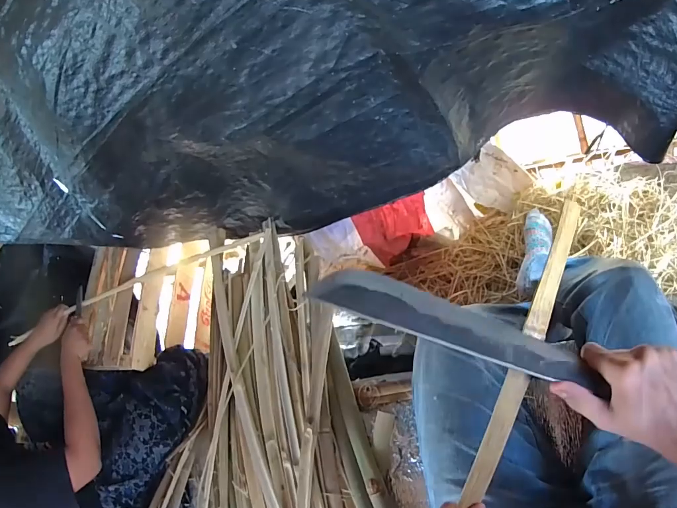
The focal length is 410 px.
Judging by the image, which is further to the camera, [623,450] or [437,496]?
[437,496]

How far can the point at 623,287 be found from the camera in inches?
17.31

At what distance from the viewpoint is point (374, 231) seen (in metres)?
1.09

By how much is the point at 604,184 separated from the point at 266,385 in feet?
3.27

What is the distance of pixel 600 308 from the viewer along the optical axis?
1.535ft

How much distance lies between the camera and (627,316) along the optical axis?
16.42 inches

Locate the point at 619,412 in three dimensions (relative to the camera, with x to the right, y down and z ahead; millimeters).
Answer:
(233, 133, 265)

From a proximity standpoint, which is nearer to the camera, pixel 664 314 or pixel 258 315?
pixel 664 314

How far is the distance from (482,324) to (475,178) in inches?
30.27

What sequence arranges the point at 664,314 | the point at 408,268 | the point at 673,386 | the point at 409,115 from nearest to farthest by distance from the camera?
the point at 673,386
the point at 664,314
the point at 409,115
the point at 408,268

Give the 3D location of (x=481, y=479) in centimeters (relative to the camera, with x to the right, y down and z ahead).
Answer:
(12.5, 21.0, 32.0)

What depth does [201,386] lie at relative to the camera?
0.92 m

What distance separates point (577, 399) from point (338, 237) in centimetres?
82.4

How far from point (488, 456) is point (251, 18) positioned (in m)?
0.59

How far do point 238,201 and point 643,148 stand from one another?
2.771 ft

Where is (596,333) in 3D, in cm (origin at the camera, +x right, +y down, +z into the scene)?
(34.4, 10.2, 46.0)

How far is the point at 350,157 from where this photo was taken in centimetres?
73.1

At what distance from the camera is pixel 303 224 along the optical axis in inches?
38.70

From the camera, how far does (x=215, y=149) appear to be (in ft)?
2.33

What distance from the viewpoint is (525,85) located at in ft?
2.10

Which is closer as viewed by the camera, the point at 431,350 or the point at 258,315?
the point at 431,350

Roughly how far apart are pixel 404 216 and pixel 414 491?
0.64 meters

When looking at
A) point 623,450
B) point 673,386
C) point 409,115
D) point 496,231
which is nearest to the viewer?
point 673,386
